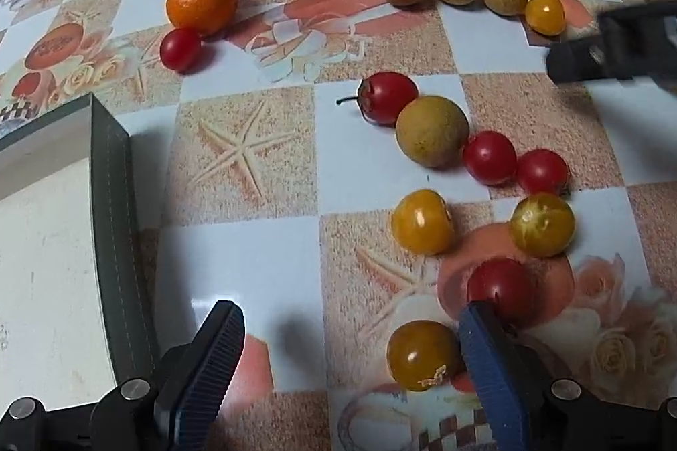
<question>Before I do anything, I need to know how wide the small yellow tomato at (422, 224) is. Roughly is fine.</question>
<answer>~2 centimeters.</answer>
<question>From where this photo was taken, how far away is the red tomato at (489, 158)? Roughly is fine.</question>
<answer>~14 centimeters.</answer>
